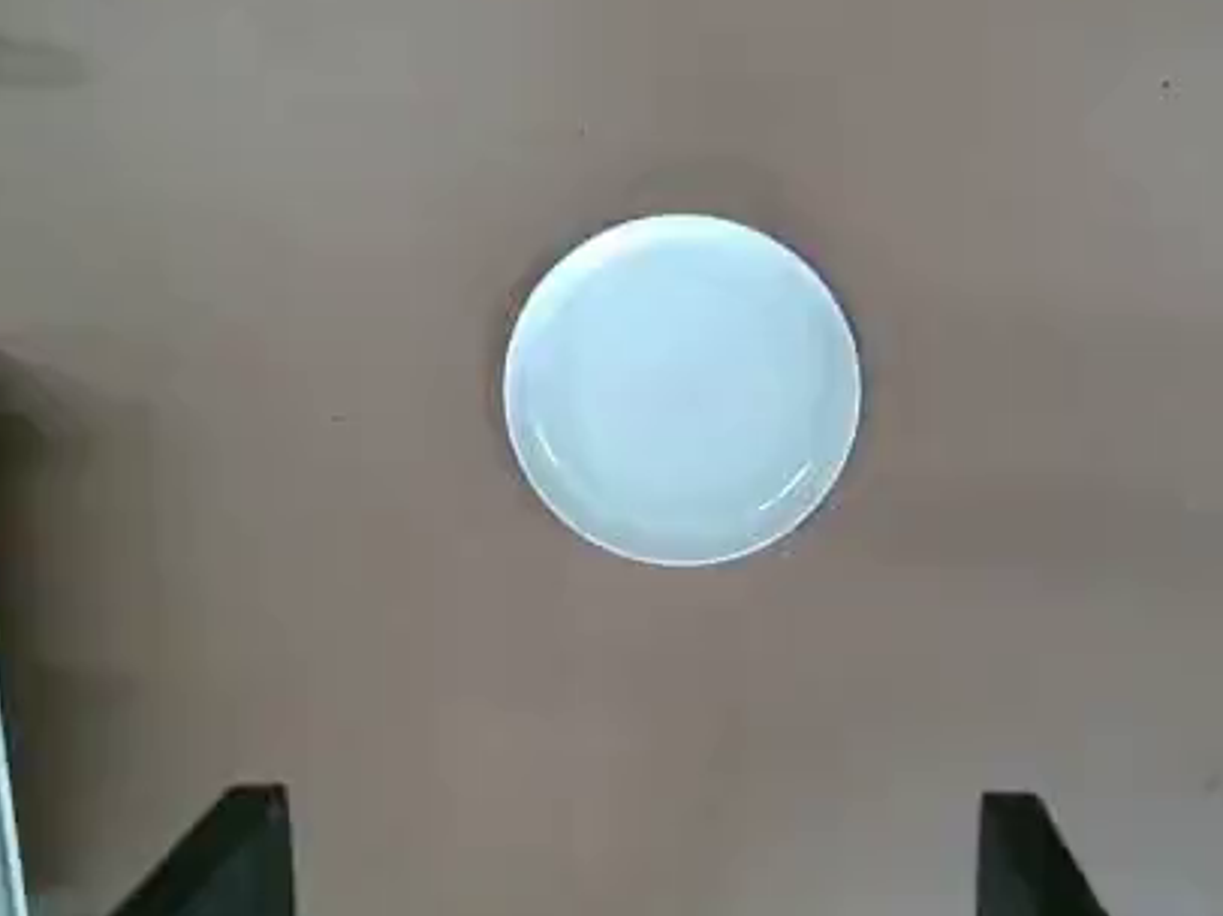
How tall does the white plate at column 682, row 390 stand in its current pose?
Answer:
1.6 cm
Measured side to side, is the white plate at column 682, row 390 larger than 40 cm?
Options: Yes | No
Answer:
No
